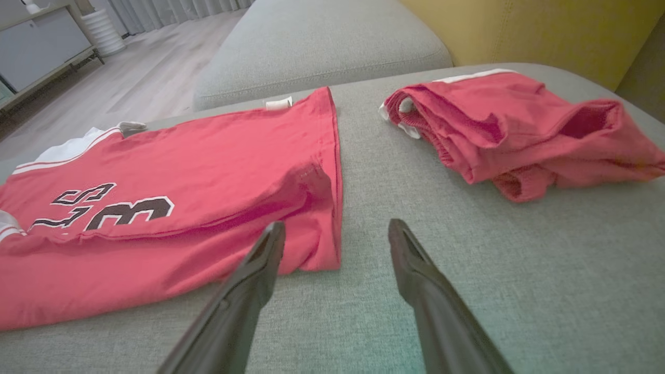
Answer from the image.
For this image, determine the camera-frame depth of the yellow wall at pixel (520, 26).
Roughly 39.2 cm.

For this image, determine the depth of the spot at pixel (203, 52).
Roughly 192.4 cm.

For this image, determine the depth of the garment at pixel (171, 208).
Roughly 21.1 cm.

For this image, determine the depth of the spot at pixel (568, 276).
Roughly 14.3 cm.

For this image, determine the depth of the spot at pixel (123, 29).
Roughly 296.8 cm.

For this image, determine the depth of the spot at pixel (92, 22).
Roughly 223.4 cm.

